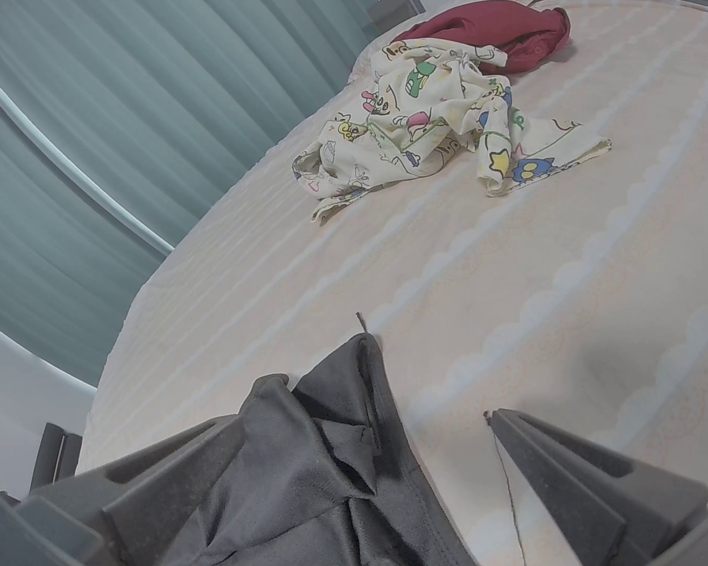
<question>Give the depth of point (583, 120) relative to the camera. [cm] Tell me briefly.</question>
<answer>18.7 cm.</answer>
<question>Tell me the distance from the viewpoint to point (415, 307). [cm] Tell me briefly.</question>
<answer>I'd say 19.4 cm.</answer>
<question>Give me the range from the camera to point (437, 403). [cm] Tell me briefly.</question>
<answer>About 14.6 cm from the camera.</answer>
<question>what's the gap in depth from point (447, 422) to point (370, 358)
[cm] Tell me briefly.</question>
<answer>4.8 cm farther.</answer>
